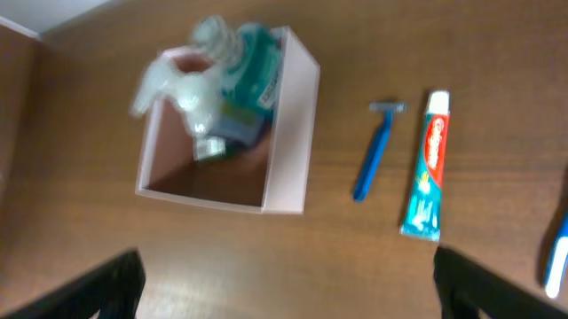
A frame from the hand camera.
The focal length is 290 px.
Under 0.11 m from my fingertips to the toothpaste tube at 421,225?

no

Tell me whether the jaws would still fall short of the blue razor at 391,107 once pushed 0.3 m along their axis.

no

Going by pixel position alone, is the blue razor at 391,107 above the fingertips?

yes

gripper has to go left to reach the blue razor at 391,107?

no

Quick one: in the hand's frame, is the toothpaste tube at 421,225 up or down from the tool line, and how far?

down by 0.106 m

